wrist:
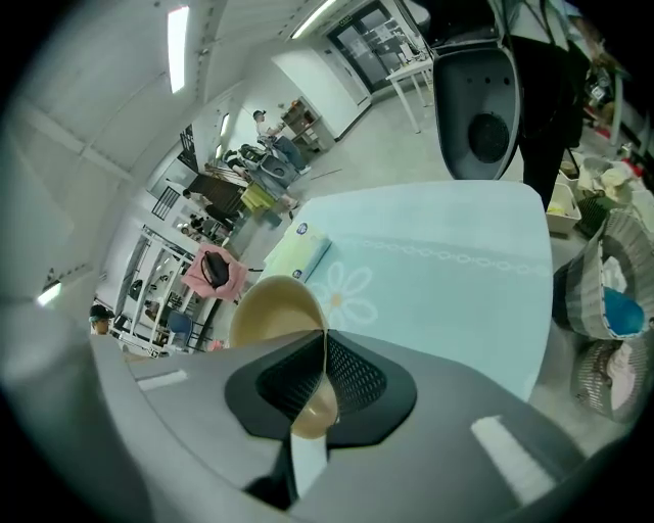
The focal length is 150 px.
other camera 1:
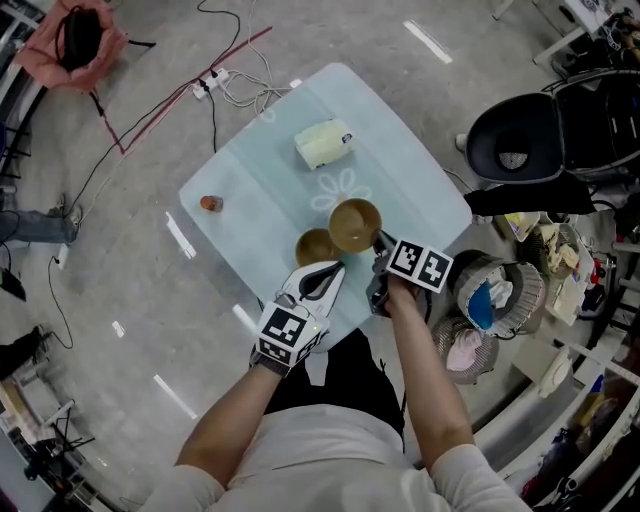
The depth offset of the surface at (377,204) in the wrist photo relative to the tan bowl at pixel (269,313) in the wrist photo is seventeen centimetres.
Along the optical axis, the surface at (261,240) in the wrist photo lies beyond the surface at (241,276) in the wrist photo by one hundred two centimetres.
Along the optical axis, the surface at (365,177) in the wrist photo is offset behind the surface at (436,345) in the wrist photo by one hundred fifty-seven centimetres.
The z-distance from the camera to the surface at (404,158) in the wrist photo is one hundred forty-four centimetres.
